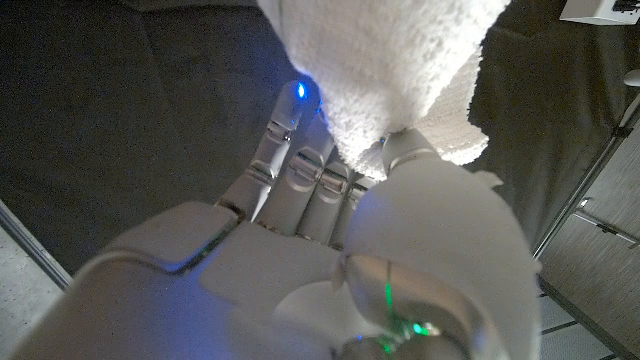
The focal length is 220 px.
Query: the camera and the spot at pixel (155, 179) more than 0.3 m apart? Yes or no?
Result: Yes.
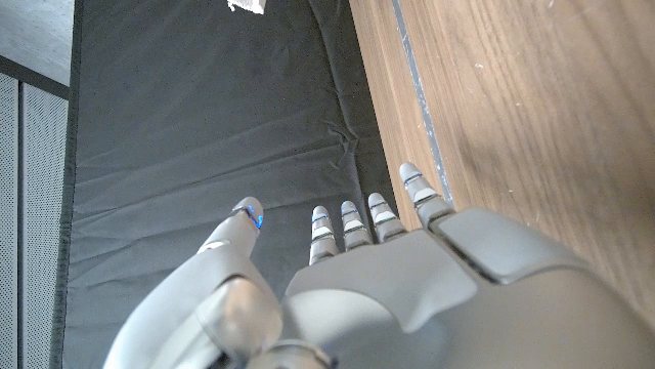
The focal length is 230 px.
Query: the camera and the black curtain at (205, 122) more than 0.4 m apart? Yes or no?
Result: Yes.
